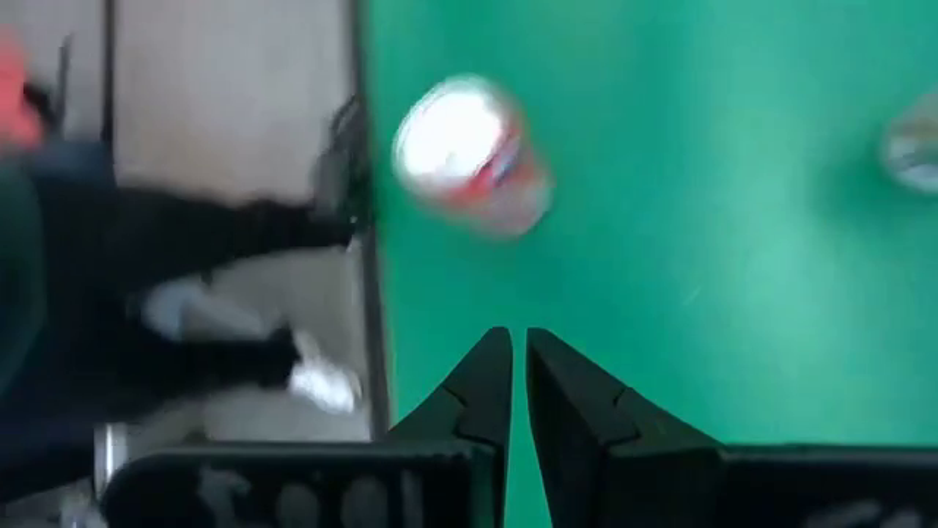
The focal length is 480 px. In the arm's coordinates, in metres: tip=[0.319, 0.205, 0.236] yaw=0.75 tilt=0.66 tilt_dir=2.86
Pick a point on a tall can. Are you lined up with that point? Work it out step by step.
Tall can: at (466, 163)
Going straight down, the gripper lands at: (618, 356)
Gap right in the image ≈ -0.057 m
Gap up in the image ≈ 0.096 m
Image right, in the arm's axes = (cos(yaw), sin(yaw)) = (cos(0.75), sin(0.75)) = (0.732, 0.682)
Image up, in the arm's axes = (-sin(yaw), cos(yaw)) = (-0.682, 0.732)
Move = gap right × image right + gap up × image up = -0.057 × (0.732, 0.682) + 0.096 × (-0.682, 0.732) = (-0.107, 0.031) m
Target = tip + move = (0.319, 0.205) + (-0.107, 0.031) = (0.212, 0.236) m
Length of the move = √((-0.107)² + 0.031²) = 0.111 m
Lined up (within 0.02 m)? 0.111 ≥ 0.02, so no
